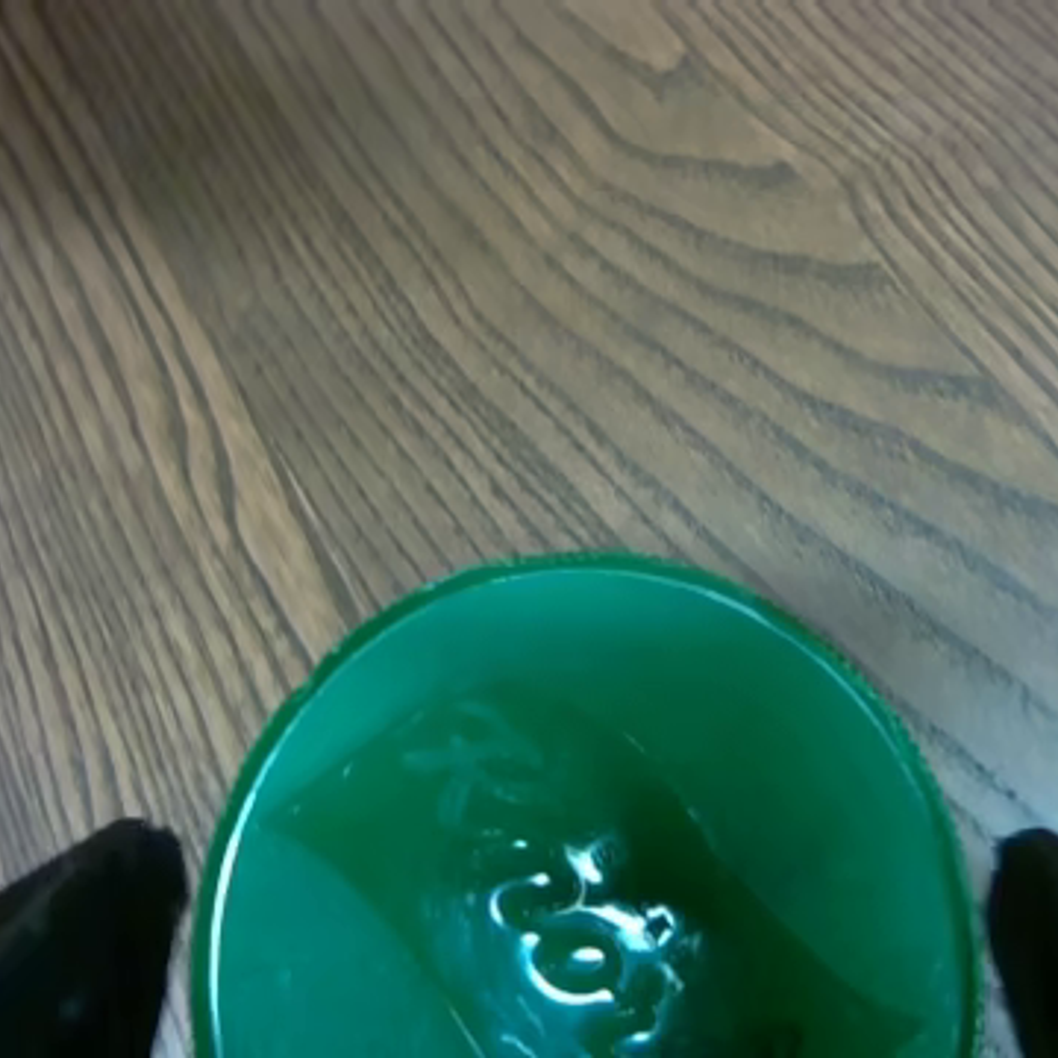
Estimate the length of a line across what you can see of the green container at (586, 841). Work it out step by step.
Physical span ≈ 6.0 cm
Edge pixels: (227, 806), (941, 806)
Apparent span = 941 − 227 = 714 px
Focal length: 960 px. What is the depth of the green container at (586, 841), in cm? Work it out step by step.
Distance from the camera = focal length × physical span / apparent span = 960 × 6.0 / 714 = 8.1 cm
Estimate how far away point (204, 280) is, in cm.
21.0
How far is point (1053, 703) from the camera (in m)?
0.156
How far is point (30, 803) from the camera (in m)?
0.177
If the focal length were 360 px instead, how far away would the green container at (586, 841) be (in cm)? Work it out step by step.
Distance from the camera = focal length × physical span / apparent span = 360 × 6.0 / 714 = 3.0 cm
